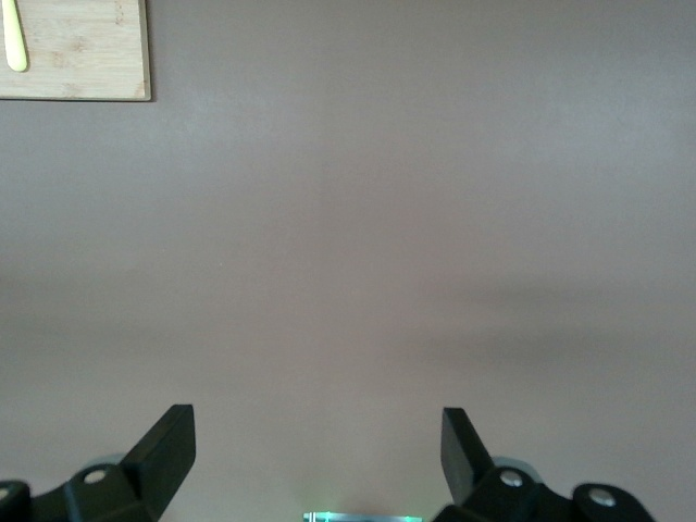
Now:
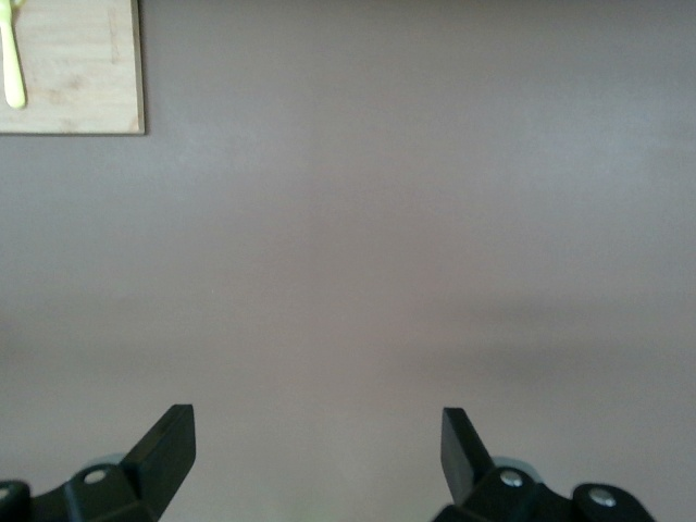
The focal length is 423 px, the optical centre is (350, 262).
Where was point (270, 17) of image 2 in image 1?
out of view
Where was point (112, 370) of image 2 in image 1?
[119, 343]
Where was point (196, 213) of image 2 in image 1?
[204, 184]
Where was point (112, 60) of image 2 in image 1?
[116, 20]
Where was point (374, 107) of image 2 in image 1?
[390, 74]
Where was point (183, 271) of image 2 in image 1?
[190, 243]
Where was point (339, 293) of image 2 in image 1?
[350, 268]
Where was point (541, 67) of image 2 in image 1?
[566, 33]
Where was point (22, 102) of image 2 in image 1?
[23, 65]
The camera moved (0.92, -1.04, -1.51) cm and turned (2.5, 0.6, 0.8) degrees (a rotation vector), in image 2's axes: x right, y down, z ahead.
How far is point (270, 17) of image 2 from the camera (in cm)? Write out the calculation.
In image 1: out of view, so can't triangulate
Depth ≈ 55.1 cm
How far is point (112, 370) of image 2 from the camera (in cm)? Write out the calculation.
In image 1: (119, 343)
Lens distortion: small
Without the rotation = (119, 343) rotated by (-2.5, -0.6, -0.8) degrees = (112, 366)
Shift in y = 366 - 370 = -4 px, too small to triangulate
Depth ≈ 62.8 cm
